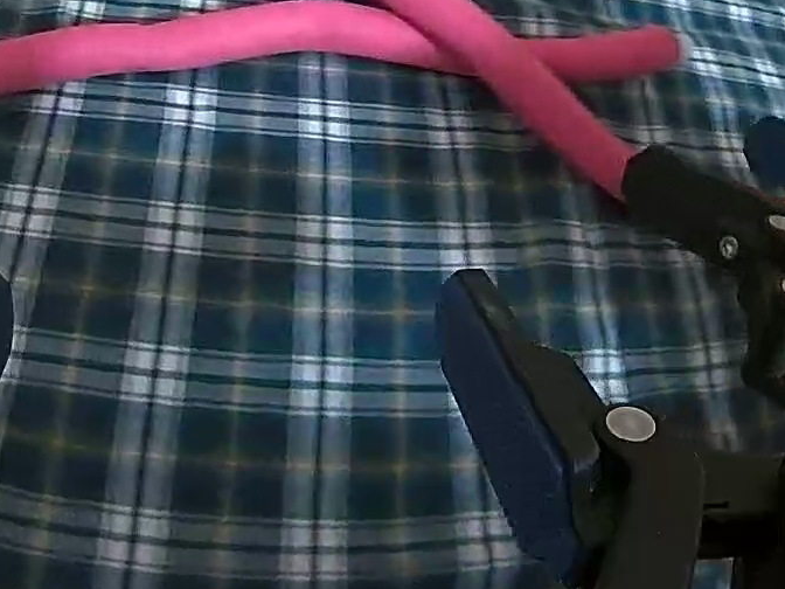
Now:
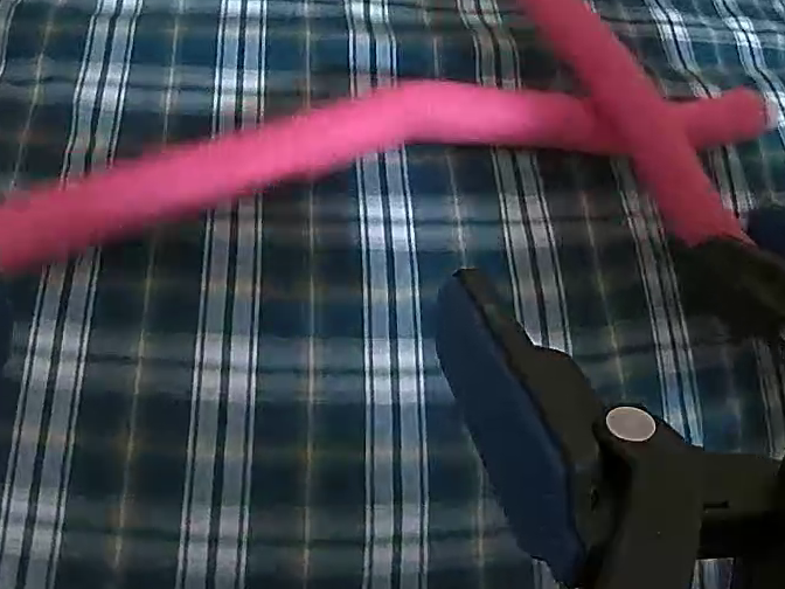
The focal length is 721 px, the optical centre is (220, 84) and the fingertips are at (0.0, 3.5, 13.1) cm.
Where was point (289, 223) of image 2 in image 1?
[238, 114]
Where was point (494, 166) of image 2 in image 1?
[423, 83]
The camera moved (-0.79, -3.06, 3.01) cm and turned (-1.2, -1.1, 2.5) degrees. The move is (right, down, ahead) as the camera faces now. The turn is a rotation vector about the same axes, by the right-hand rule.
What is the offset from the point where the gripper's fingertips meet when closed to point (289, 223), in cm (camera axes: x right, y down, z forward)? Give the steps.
In image 1: (238, 114)
Lens distortion: small
With the camera's turn undone = (238, 114) rotated by (1.2, 1.1, -2.5) degrees = (253, 98)
Shift in y = 98 − 223 = -125 px
Pixels from centre = 98 − 84 = 14 px
Depth = (focal length × move down − pixels from centre × move ahead) ÷ shift = (721 × (-3.06) − 14 × 3.01) ÷ (-125) = (-2206.26 − 42.14) ÷ (-125) = -2248.4 ÷ (-125) = 18.0 cm
Right of the camera = (x − centre x) × depth ÷ focal length = (289 − 220) × 18.0 ÷ 721 = 1.7 cm
Down from the camera = (y − centre y) × depth ÷ focal length = (223 − 84) × 18.0 ÷ 721 = 3.5 cm
Offset = (right, down, depth) − fingertips = (1.7, 3.5, 18.0) − (0.0, 3.5, 13.1) = (1.7, 0.0, 4.9) cm
Between the fingers? no
